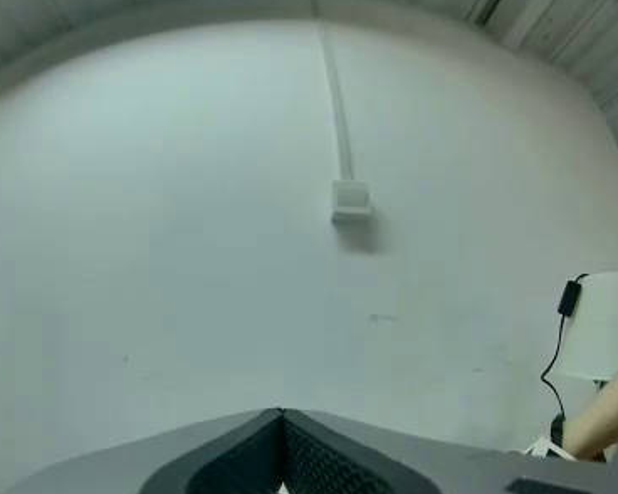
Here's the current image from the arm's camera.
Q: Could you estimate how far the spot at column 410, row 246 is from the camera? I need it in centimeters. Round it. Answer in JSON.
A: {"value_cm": 59}
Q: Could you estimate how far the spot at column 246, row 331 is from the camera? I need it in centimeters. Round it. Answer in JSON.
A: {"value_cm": 49}
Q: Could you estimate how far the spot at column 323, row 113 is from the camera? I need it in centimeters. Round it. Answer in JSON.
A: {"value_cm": 68}
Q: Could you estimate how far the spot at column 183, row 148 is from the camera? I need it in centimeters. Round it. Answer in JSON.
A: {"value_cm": 60}
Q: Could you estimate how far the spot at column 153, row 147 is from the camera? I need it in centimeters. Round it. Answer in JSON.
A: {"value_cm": 60}
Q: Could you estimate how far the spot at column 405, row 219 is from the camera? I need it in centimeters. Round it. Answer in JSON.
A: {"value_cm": 61}
